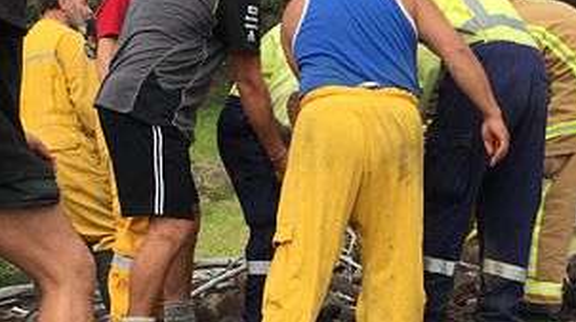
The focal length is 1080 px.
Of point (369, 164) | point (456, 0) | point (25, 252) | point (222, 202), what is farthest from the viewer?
point (222, 202)

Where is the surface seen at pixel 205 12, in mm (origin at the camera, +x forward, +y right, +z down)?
(4230, -322, -582)

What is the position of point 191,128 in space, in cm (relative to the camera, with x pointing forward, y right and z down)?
(432, -38, -13)

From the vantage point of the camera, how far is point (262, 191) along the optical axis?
4748 millimetres

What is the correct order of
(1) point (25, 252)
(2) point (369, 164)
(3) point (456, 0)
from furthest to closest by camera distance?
(3) point (456, 0) > (2) point (369, 164) > (1) point (25, 252)

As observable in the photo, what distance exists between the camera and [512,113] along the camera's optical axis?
4350mm

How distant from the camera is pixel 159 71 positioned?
4198 millimetres

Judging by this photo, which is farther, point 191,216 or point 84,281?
point 191,216

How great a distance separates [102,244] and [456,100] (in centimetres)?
197

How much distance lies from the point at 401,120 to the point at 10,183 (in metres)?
1.41

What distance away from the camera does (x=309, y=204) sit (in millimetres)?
3802

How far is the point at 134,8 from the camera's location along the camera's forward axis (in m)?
4.32

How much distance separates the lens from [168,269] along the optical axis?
4.25m

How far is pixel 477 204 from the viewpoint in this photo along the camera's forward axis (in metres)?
4.65

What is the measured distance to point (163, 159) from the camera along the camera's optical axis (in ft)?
13.7

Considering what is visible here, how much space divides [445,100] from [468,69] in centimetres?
45

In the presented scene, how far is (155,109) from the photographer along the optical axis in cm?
418

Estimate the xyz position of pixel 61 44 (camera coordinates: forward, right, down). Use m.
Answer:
(5.29, -1.08, -0.56)

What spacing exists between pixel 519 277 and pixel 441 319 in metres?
0.38

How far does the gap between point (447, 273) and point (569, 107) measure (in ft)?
3.50

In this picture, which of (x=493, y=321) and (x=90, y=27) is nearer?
(x=493, y=321)

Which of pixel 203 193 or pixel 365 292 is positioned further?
pixel 203 193

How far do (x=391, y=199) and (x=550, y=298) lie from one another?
1.32 m
